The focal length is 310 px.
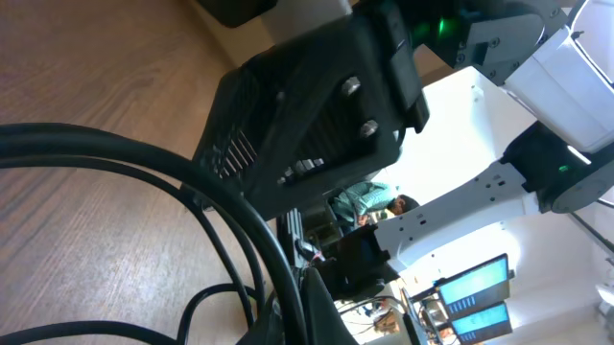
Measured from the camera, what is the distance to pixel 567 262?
3267 mm

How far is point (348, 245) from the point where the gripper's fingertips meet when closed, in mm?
378

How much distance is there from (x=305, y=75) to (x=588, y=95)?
301mm

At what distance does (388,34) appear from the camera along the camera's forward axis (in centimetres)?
13.2

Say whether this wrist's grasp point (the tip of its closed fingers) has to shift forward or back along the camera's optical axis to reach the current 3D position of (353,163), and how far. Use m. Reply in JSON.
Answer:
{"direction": "forward", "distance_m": 0.039}

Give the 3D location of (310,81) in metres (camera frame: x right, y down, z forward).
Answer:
(0.001, -0.035, 0.118)

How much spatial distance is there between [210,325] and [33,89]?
25.5cm

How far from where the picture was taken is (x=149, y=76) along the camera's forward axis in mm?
404

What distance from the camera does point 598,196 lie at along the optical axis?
365mm

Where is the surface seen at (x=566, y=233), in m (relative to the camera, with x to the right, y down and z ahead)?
(2.647, 0.617, 3.149)

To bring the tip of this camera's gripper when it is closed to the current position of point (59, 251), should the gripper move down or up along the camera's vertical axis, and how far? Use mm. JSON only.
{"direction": "down", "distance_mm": 19}

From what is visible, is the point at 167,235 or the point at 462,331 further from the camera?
the point at 462,331

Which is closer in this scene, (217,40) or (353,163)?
(353,163)

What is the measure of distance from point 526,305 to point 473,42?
4.319m

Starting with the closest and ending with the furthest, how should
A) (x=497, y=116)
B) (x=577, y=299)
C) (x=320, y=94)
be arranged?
(x=320, y=94) < (x=497, y=116) < (x=577, y=299)

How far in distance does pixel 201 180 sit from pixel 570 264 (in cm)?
437.3

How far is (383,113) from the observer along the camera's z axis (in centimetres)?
13.7

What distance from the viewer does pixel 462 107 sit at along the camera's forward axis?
2.899 metres

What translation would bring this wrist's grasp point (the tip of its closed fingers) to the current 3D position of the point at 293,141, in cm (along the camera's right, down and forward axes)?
(-0.4, -4.6, 2.2)

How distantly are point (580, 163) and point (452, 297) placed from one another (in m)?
1.560

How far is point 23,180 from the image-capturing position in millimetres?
207

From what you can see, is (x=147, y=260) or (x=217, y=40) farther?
(x=217, y=40)

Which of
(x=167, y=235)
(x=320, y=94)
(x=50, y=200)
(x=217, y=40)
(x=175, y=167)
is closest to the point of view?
(x=175, y=167)

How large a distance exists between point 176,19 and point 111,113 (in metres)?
0.347

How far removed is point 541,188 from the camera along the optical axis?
360 millimetres

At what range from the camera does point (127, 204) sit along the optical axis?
0.911ft

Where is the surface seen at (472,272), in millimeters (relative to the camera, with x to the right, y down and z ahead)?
(850, 514, 1595)
